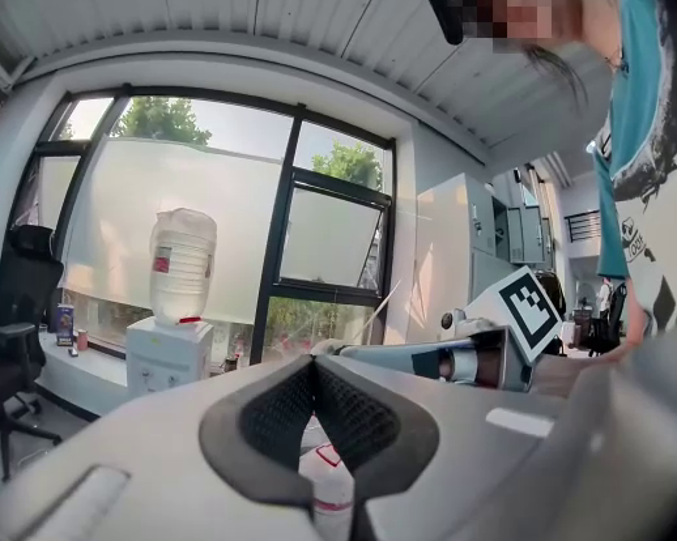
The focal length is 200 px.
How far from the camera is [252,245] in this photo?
1242 mm

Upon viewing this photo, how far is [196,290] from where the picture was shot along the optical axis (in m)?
0.647

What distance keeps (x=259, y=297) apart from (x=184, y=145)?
1279mm

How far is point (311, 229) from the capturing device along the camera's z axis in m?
1.386

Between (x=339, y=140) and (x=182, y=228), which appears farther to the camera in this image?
(x=339, y=140)

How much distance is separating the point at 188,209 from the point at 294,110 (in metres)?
1.348

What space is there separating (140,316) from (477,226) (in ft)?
7.154

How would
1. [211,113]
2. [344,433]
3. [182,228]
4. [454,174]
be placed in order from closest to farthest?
[344,433] → [182,228] → [211,113] → [454,174]

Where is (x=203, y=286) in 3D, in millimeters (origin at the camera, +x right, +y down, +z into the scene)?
(-539, 70, 680)

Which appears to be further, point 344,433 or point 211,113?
point 211,113

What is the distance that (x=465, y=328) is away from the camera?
6.18 inches

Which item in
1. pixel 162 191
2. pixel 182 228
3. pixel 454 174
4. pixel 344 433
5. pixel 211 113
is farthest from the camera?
pixel 454 174

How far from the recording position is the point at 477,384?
12.8 centimetres

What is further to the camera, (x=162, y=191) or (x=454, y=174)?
(x=454, y=174)

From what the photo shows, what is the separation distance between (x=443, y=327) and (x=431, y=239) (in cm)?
115.5

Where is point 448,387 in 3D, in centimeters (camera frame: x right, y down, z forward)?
(4.7, 4.8, 7.2)

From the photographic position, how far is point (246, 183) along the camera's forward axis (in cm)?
122.8

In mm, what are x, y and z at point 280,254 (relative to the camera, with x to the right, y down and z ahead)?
(-372, -105, 1226)

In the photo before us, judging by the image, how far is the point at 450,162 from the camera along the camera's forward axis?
1627 mm

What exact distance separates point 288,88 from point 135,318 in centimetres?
205.6

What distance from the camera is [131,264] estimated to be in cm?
90.0

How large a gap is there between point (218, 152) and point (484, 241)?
1.842 metres

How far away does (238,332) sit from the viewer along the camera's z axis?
1227 mm
